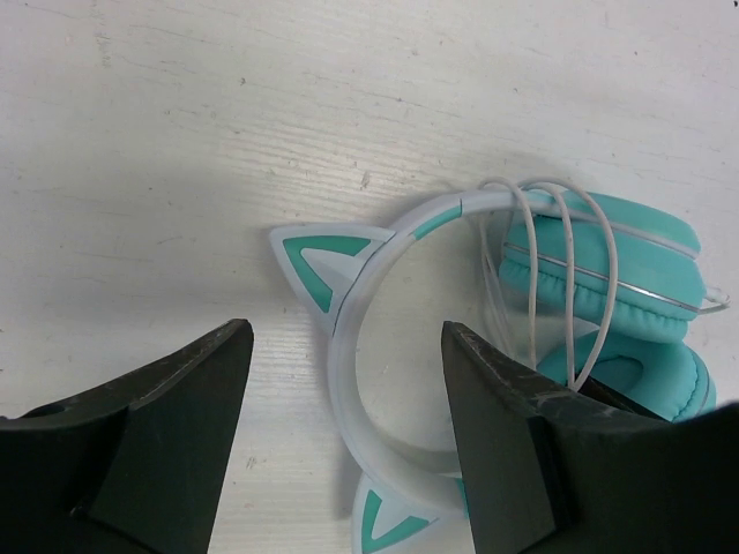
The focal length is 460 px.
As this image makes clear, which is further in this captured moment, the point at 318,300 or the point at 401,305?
the point at 401,305

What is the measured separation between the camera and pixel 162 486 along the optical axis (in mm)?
88

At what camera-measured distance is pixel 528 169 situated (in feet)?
0.79

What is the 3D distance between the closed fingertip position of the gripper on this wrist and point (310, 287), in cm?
5.3

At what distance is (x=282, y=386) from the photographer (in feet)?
0.74

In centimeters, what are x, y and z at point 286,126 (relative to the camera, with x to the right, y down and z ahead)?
(-3.3, -7.0, 20.4)

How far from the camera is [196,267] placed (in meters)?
0.20

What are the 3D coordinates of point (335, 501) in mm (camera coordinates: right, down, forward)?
(-14, 120, 245)

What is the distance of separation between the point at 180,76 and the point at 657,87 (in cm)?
25.3

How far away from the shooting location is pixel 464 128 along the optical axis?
227mm

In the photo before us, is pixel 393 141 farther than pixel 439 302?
No

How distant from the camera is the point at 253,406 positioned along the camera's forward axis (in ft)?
0.73

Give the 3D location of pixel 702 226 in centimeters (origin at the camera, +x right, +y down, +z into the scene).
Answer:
(21.4, -3.4, 28.1)

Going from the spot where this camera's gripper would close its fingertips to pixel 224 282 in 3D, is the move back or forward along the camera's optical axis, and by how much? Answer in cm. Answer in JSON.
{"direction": "forward", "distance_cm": 5.9}

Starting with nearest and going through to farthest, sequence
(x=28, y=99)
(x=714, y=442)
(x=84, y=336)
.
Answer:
(x=714, y=442), (x=28, y=99), (x=84, y=336)

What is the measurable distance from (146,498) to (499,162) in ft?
0.71

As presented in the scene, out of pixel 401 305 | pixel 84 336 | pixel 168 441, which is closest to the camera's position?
pixel 168 441

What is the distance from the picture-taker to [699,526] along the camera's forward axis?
40 mm

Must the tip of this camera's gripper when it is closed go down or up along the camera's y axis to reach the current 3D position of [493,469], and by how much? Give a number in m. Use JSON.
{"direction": "down", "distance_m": 0.021}

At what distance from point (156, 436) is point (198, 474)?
0.03 m

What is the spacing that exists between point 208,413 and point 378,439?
134mm

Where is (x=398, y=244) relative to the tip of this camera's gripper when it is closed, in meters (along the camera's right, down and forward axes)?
(0.022, -0.033, 0.048)

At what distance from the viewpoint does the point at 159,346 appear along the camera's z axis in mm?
206

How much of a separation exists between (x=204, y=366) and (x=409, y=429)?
6.54 inches

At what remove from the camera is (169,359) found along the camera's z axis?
107mm

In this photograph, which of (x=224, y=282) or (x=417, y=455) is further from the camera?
(x=417, y=455)

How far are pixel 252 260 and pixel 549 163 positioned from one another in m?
0.17
